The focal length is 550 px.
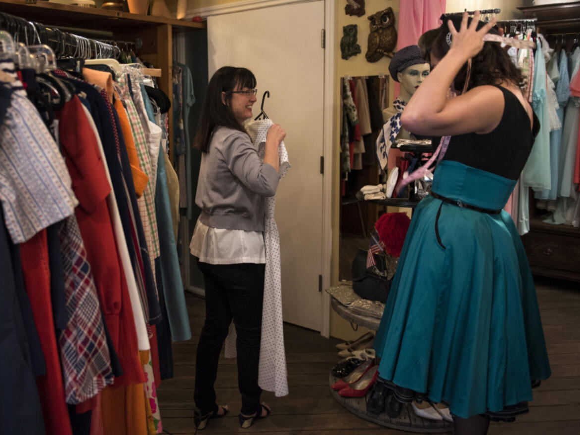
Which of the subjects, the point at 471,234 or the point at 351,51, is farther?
the point at 351,51

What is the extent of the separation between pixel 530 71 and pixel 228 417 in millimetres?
2493

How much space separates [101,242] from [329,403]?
1694mm

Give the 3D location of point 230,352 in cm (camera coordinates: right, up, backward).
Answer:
(-27, -62, -252)

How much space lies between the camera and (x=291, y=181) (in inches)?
130

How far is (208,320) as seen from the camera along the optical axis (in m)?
2.26

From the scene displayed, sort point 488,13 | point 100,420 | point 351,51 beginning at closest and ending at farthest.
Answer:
point 100,420, point 488,13, point 351,51

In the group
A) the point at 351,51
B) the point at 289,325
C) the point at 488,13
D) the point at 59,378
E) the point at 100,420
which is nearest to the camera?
the point at 59,378

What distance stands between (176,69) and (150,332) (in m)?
2.53

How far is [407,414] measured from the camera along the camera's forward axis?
2.38 m

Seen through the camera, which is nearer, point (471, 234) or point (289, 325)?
point (471, 234)

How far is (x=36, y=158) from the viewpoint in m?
1.01

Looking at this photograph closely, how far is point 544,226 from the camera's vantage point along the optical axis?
4.18 metres

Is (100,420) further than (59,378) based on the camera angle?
Yes

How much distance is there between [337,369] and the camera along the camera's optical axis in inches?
108

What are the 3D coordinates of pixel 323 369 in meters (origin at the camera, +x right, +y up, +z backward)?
(0.18, -0.79, -2.88)

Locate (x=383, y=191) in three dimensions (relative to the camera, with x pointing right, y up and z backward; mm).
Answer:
(424, 118, -2503)

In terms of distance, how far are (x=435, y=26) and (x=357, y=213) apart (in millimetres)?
1039

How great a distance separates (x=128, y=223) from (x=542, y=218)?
3870 millimetres

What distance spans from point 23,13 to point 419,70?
210 cm

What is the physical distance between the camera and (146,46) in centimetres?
352

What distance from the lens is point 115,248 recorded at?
1207 mm

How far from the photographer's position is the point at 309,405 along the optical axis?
2.52 metres
